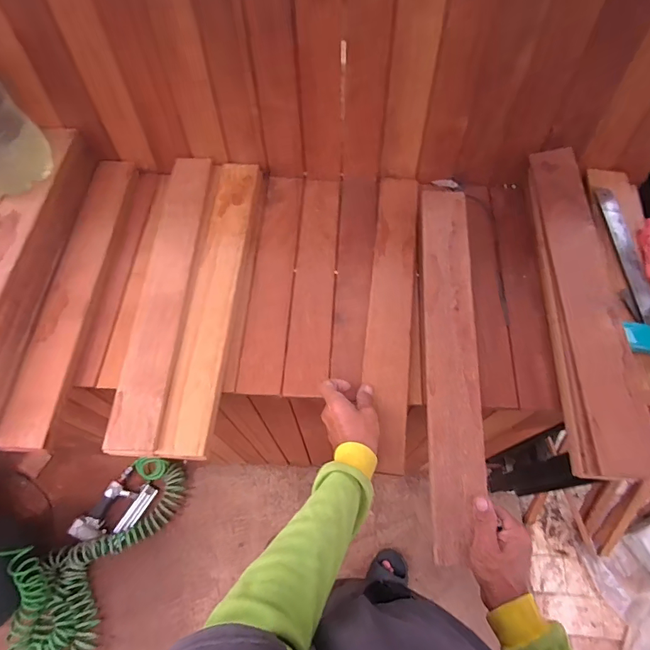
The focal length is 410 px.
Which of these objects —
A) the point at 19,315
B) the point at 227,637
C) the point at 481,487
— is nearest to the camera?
the point at 227,637

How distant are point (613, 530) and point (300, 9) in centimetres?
147.0

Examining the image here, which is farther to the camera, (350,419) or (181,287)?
(181,287)

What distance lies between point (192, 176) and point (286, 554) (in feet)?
2.08

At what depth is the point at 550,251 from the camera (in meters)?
0.60

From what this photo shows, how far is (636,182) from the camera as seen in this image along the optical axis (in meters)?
0.72

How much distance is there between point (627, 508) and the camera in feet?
3.75

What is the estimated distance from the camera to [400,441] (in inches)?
21.05

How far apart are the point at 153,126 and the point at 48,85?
0.16 m

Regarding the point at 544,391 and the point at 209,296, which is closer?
the point at 544,391

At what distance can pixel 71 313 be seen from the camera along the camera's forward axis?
0.63 meters

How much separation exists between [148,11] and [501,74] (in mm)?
498

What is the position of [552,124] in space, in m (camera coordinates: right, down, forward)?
(0.359, -0.312, 0.666)

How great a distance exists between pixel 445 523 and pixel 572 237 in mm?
430

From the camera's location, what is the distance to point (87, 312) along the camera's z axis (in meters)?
0.64

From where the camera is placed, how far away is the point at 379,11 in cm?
57.2

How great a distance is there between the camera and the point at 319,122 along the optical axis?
69.5cm

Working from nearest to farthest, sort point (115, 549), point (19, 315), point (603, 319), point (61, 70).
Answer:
point (603, 319)
point (19, 315)
point (61, 70)
point (115, 549)

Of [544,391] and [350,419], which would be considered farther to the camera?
[544,391]

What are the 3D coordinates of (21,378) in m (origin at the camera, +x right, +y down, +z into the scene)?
(-0.421, 0.076, 0.575)

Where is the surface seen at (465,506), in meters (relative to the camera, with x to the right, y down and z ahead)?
(0.159, 0.206, 0.449)

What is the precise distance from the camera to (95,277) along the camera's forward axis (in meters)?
0.66

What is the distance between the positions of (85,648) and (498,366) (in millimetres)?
1359
